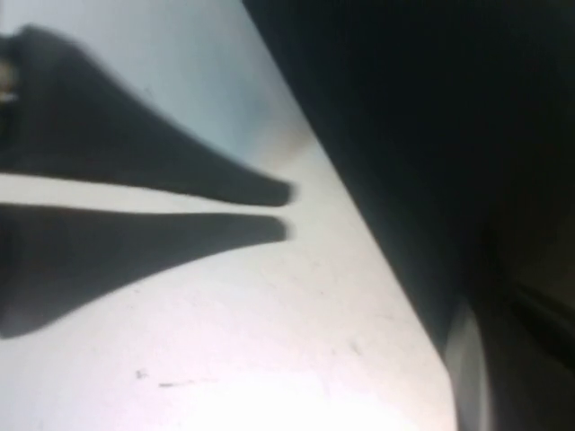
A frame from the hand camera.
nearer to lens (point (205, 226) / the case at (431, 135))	Point (205, 226)
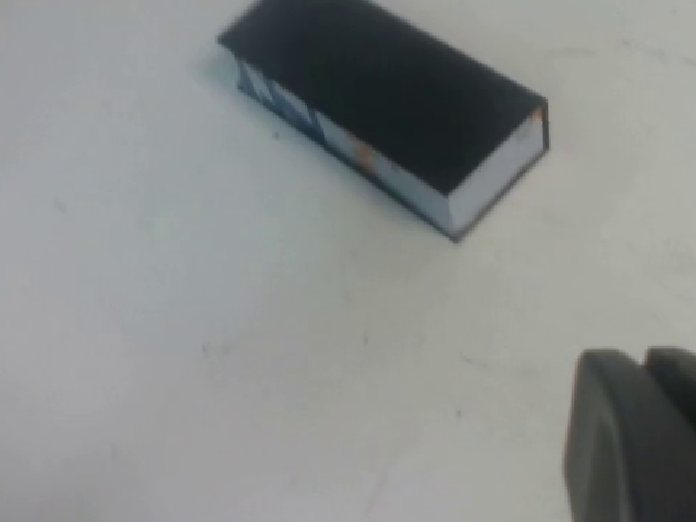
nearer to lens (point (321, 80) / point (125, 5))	Point (321, 80)
